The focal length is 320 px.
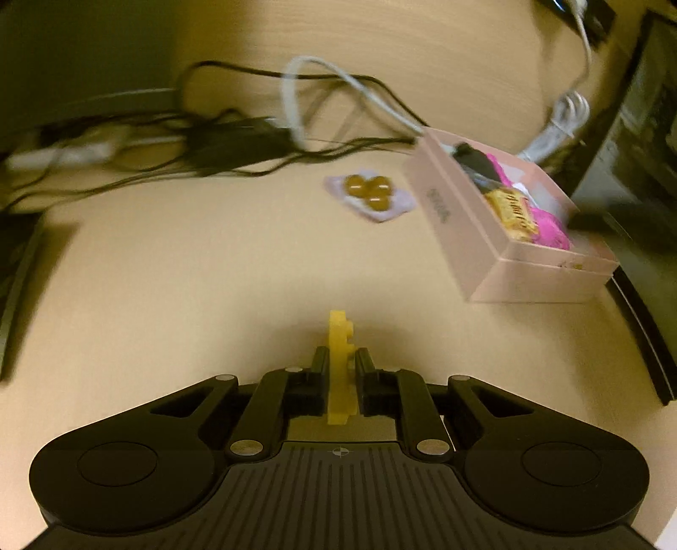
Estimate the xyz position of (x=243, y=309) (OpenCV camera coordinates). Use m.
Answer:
(-0.063, 0.020, 0.198)

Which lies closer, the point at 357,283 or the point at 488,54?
the point at 357,283

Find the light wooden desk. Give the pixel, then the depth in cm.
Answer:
(191, 262), 21.3 cm

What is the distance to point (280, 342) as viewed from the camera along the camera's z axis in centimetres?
19.0

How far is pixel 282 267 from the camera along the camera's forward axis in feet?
0.753

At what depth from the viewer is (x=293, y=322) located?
0.660 feet

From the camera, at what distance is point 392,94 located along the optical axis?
33.8cm

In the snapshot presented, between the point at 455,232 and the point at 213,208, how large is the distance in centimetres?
21.3

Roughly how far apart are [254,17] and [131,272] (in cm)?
28.9

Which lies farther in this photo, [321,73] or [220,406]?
[321,73]

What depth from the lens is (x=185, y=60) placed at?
0.264 meters

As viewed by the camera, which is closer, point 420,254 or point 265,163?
point 420,254

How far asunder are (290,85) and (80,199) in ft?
0.768

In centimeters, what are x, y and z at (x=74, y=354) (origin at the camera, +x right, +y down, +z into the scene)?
(-16.6, 4.7, 14.2)

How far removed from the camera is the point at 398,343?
0.208 m

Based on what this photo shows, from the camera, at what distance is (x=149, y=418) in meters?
0.064

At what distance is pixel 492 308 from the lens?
0.252 m

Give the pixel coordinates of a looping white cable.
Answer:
(289, 98)

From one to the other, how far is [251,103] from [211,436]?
0.364 meters
